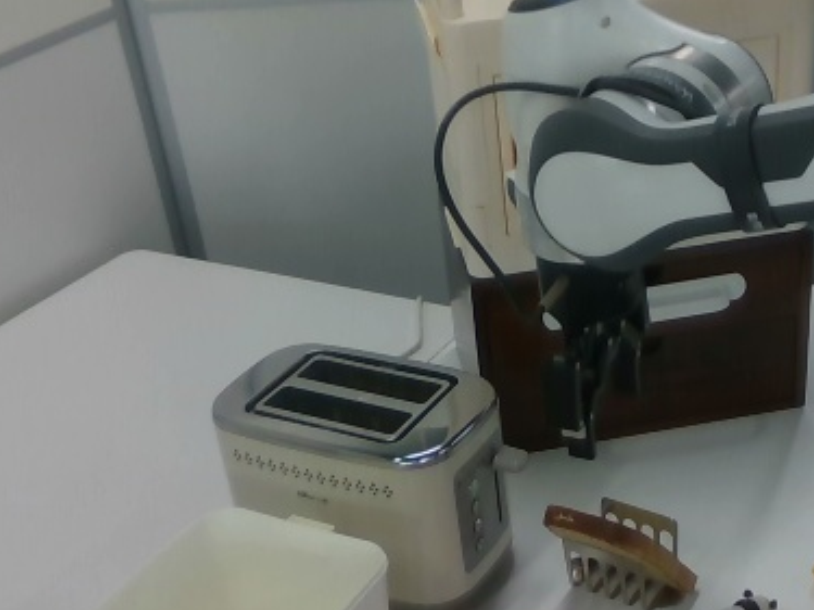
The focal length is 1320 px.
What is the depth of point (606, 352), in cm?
97.3
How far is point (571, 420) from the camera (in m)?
0.960
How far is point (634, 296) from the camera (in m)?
0.954
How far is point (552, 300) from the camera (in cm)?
95.4
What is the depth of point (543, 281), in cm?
95.1
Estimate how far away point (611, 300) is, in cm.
94.0
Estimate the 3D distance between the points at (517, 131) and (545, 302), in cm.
14.0
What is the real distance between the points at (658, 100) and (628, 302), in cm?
21.0
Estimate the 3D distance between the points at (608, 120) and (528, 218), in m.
0.179
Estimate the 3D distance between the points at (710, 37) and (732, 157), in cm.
15.3
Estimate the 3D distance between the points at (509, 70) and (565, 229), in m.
0.143
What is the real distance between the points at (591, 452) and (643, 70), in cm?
31.8
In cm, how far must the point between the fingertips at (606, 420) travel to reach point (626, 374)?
4.6
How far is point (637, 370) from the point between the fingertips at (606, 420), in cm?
4.9
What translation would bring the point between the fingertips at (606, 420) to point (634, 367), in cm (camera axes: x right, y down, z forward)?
2.4, -4.2, 1.3
